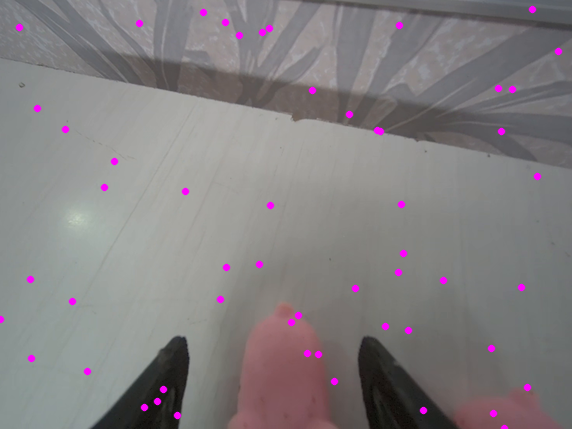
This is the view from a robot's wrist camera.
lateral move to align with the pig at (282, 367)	right by 0.5 centimeters
